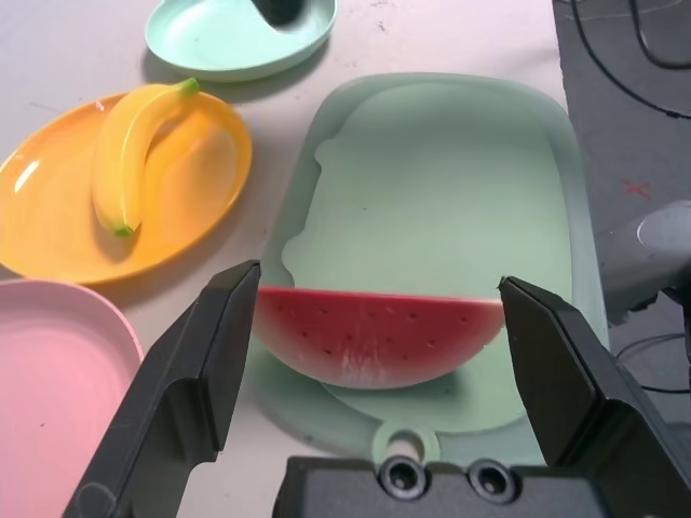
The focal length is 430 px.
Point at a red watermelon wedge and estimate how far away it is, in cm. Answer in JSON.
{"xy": [347, 339], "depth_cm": 18.4}
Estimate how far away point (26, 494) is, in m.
0.203
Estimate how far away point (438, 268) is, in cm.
24.4
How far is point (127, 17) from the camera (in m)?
0.478
